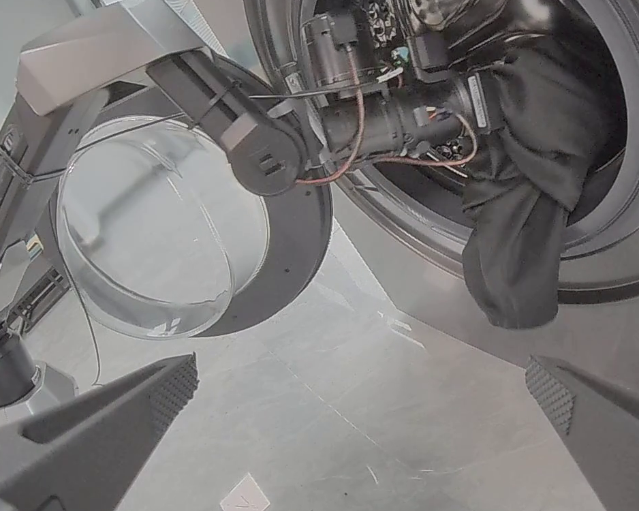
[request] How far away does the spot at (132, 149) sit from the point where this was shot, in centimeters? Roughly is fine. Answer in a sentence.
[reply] The estimated depth of the spot at (132, 149) from the camera is 38 cm.
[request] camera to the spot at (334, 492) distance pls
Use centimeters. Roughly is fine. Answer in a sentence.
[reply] From the lens, the spot at (334, 492) is about 45 cm away.
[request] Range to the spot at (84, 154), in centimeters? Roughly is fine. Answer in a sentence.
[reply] The spot at (84, 154) sits 38 cm from the camera.
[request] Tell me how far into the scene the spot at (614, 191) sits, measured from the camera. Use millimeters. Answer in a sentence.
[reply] Along the camera's viewing axis, the spot at (614, 191) is 187 mm out.
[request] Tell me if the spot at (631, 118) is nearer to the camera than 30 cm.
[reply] yes
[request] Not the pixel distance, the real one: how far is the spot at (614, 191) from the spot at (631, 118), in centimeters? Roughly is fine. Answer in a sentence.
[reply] In the real scene, the spot at (614, 191) and the spot at (631, 118) are separated by 6 cm, point to point.
